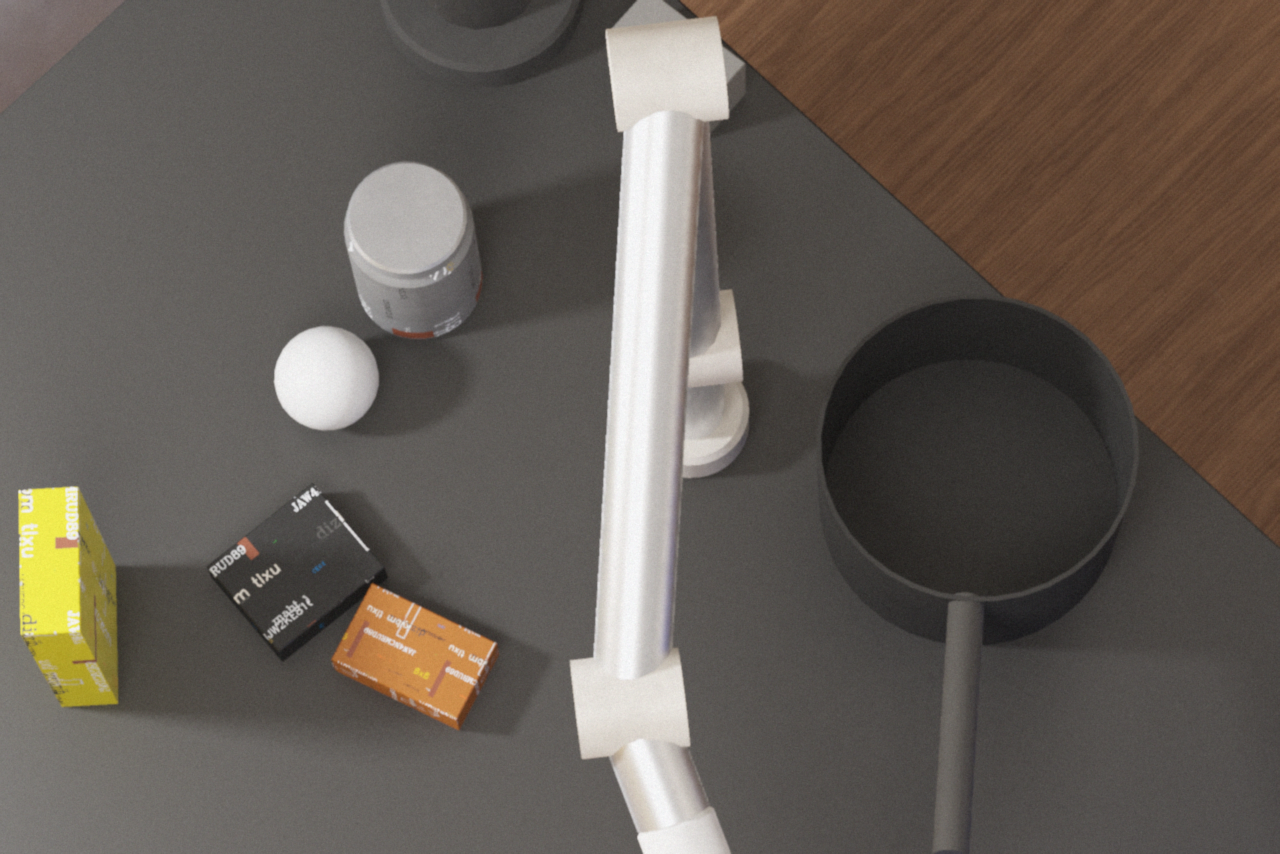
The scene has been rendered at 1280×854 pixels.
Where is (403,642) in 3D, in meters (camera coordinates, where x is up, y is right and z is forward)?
(-0.136, -0.150, 2.998)

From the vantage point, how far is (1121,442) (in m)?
2.99

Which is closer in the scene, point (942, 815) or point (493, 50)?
point (942, 815)

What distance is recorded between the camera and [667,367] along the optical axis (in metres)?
2.63

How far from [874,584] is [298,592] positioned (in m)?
0.37

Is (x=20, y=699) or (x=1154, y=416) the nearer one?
(x=20, y=699)

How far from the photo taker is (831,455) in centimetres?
305.4

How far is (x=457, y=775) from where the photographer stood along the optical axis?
300.0 cm

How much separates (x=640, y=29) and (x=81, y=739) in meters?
0.68

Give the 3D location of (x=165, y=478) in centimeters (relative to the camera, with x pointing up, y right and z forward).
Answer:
(-3.3, -30.7, 306.5)

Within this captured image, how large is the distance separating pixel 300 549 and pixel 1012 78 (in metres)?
1.02

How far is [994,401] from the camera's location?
3063mm

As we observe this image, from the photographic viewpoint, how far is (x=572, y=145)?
3128mm

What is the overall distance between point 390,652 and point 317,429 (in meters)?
0.17

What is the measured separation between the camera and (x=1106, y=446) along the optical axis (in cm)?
304.6

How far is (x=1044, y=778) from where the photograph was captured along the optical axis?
9.809 ft

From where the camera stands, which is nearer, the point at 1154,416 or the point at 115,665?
the point at 115,665
